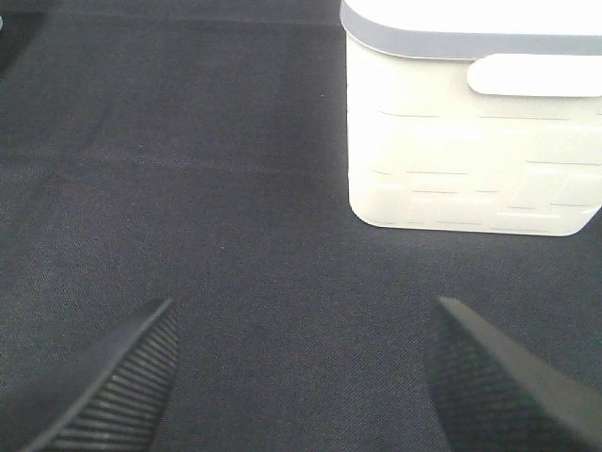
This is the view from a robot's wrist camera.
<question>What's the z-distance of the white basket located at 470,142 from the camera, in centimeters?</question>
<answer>29.7 centimeters</answer>
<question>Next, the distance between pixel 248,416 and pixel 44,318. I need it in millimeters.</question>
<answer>172 millimeters</answer>
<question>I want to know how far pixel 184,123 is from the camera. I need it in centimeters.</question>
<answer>49.9 centimeters</answer>
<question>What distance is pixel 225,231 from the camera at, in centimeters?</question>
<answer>40.3 centimeters</answer>
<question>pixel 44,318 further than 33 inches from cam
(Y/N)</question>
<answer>N</answer>
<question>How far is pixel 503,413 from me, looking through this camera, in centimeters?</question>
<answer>8.3 centimeters</answer>
